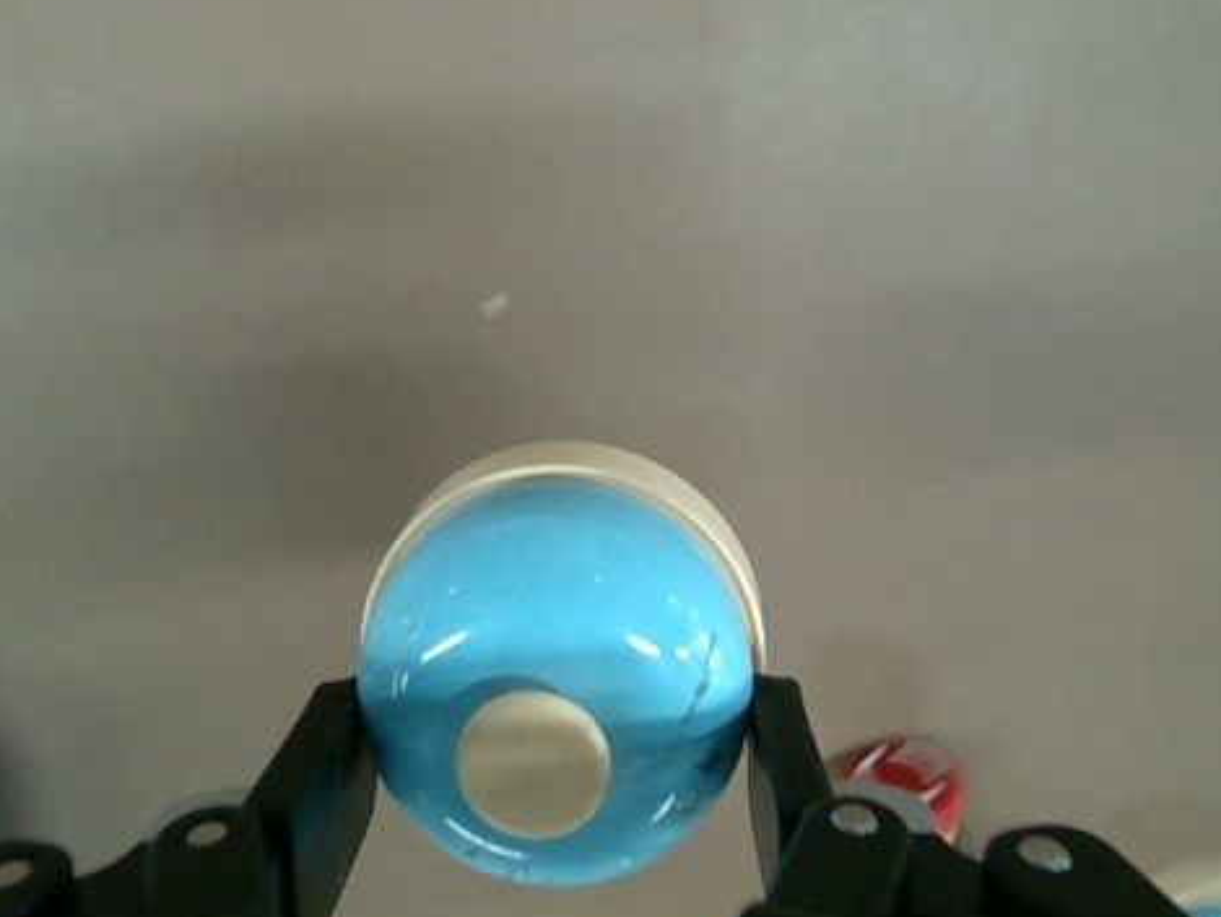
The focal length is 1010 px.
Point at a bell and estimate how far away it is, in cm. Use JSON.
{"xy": [559, 666], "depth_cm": 13.0}
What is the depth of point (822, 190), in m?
0.301
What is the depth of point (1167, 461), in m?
0.322
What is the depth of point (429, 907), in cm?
35.4
